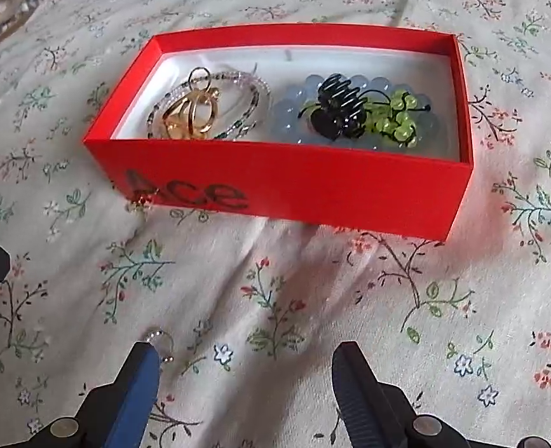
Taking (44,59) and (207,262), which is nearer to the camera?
(207,262)

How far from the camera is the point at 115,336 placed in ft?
0.579

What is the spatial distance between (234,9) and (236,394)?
1.116 ft

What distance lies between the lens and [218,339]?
0.173m

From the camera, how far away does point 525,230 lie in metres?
0.168

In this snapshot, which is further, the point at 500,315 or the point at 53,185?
the point at 53,185

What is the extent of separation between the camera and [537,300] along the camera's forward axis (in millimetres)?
149

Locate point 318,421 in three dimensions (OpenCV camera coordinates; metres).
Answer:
(0.018, 0.077, 0.139)

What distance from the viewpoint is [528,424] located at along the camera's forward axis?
0.125 m

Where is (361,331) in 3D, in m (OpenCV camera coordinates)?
(0.037, 0.045, 0.157)

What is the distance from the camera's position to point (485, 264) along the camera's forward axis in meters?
0.162

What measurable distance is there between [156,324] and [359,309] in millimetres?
96

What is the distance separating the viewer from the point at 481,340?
14.6 cm

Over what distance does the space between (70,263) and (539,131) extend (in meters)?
0.300

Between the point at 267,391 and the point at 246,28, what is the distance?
19.1cm

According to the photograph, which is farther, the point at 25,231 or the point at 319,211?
the point at 25,231

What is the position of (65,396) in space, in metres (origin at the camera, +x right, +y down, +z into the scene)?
(-0.103, 0.084, 0.159)

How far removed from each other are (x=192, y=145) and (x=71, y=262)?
10.9 cm

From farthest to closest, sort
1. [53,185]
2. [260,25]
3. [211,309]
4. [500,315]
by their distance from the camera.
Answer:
1. [53,185]
2. [260,25]
3. [211,309]
4. [500,315]

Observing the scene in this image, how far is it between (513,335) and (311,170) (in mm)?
115

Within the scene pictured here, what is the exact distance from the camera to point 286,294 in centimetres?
18.0

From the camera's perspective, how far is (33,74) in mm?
324

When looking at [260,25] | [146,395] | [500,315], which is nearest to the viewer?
[146,395]
